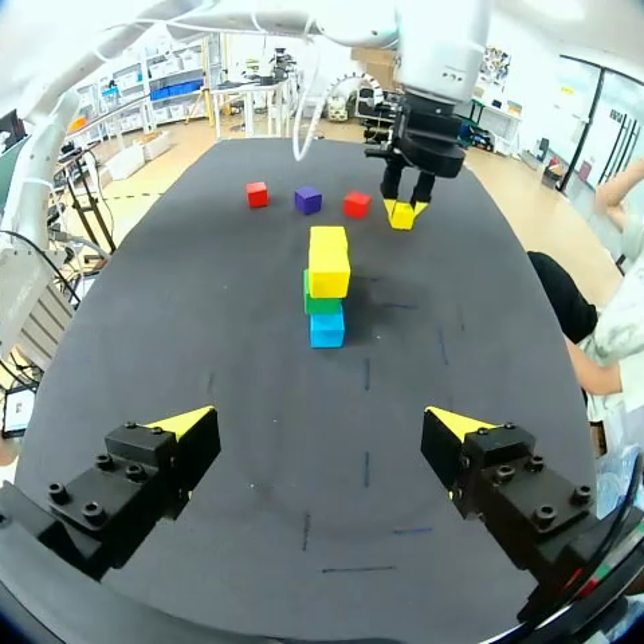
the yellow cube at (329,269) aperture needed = 3.0 centimetres.
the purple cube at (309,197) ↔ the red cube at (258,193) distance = 8.4 centimetres.
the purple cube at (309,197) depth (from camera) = 38.9 centimetres.
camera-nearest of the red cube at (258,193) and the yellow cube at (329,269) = The yellow cube.
